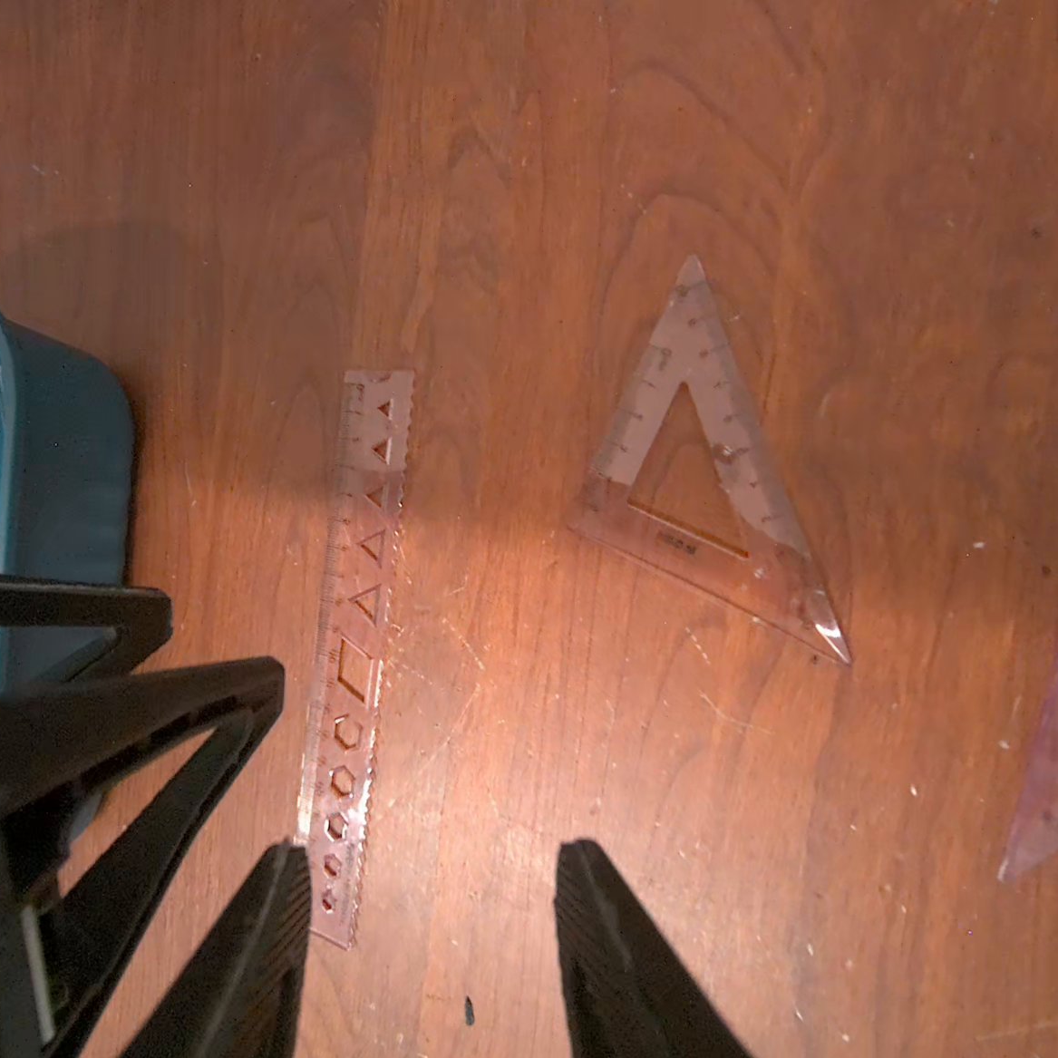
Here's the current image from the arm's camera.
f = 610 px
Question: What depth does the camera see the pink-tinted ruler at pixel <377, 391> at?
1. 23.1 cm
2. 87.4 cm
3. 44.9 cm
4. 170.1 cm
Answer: 1

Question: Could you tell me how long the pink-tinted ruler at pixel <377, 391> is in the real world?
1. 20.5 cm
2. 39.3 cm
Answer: 1

